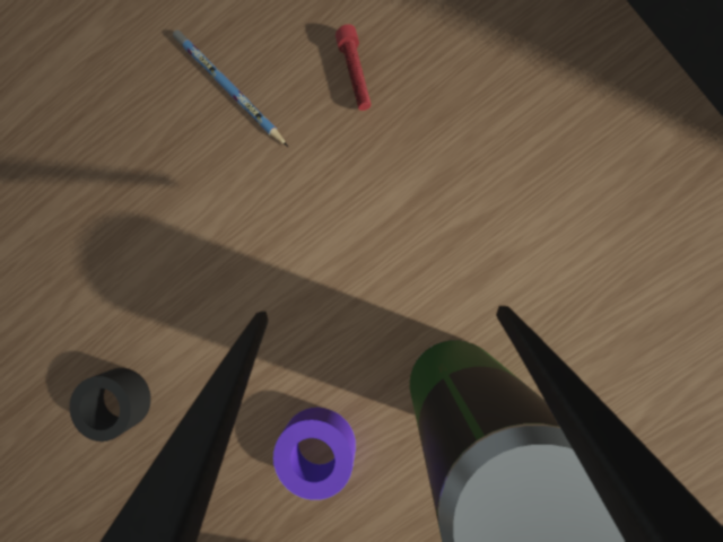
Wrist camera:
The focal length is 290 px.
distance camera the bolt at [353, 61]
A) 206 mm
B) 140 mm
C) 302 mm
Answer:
A)
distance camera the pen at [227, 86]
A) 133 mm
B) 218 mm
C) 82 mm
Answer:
B)
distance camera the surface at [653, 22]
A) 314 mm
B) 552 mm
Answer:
A)
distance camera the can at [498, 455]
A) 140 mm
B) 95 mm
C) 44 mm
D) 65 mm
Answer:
B)
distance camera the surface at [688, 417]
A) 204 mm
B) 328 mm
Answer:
A)
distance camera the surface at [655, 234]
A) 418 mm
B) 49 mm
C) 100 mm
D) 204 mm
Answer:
D)
